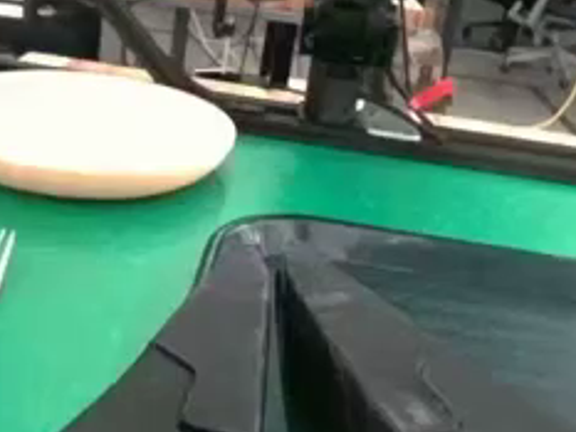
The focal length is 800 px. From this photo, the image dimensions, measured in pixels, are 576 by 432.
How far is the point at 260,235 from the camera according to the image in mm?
526

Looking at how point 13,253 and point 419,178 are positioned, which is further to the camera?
point 419,178

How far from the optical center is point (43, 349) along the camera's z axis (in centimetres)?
40.6

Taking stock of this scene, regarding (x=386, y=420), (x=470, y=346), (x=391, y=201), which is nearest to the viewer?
(x=386, y=420)

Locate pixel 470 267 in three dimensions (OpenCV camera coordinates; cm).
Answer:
(11.5, 3.2, 53.3)

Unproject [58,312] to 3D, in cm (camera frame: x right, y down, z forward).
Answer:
(-12.7, 5.3, 43.9)

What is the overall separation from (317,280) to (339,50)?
2.207ft

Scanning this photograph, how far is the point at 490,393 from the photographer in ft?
0.23

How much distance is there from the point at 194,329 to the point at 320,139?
702mm

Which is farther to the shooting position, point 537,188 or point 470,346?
point 537,188

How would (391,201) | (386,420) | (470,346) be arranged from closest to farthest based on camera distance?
(386,420) → (470,346) → (391,201)

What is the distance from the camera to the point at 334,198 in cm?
65.5

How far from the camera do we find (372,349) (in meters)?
0.08

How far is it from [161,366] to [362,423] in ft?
0.06

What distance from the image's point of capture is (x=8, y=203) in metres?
0.56

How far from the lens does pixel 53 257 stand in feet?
1.62

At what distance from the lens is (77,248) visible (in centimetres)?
51.0

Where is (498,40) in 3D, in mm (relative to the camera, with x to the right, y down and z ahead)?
(1201, -1017, 4719)

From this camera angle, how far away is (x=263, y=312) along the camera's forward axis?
0.08 metres

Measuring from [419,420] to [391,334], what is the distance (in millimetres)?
16

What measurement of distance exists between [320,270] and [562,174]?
0.73 m

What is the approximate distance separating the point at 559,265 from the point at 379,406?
508 mm

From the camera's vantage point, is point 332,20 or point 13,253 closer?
point 13,253
